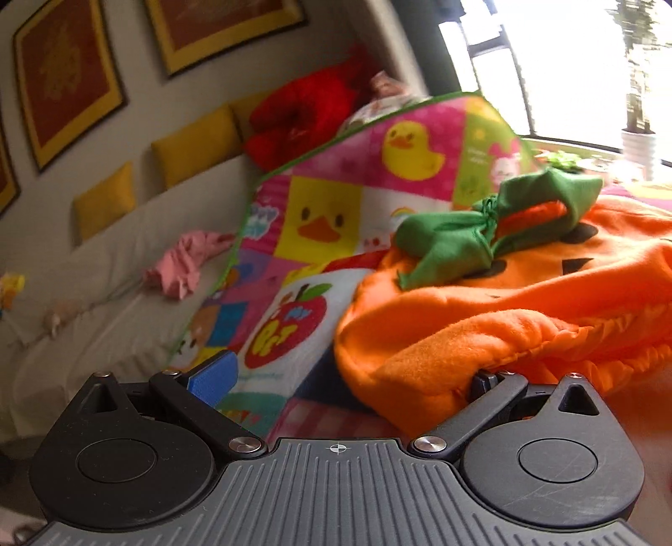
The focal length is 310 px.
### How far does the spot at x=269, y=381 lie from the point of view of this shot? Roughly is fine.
That's 286 millimeters.

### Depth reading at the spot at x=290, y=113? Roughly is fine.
About 972 millimeters from the camera.

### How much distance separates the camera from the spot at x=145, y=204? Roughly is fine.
It's roughly 1109 millimeters from the lens.

